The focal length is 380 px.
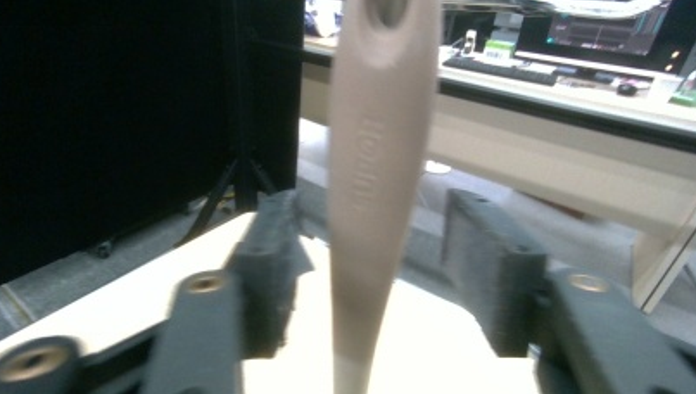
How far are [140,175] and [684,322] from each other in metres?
2.09

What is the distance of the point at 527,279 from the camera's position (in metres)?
0.07

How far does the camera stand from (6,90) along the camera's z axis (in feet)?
3.04

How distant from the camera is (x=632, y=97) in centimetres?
132.6

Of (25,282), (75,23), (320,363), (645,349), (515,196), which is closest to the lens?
(645,349)

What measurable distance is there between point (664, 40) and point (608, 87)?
227 mm

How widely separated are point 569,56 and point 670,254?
853mm

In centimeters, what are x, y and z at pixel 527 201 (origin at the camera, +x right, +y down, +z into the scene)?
(98.7, 2.3, 208.2)

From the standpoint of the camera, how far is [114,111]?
45.43 inches

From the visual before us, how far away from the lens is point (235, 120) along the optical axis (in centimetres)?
145.2

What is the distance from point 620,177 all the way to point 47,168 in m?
1.87

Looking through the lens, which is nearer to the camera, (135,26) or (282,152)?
(135,26)

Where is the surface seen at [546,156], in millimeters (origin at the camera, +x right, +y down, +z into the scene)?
(751, -154, 1430)

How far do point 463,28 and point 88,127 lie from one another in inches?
64.02

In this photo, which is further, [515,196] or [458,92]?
[515,196]

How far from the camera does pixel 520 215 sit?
1965 millimetres

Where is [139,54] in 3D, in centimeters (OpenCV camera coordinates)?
(-64.2, -43.8, 112.7)

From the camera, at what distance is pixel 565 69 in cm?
159.7

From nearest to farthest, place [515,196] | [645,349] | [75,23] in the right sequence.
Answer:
1. [645,349]
2. [75,23]
3. [515,196]

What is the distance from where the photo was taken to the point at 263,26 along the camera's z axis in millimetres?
1273

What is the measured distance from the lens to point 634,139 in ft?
2.91

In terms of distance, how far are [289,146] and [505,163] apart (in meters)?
0.88

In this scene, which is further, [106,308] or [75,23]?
[75,23]
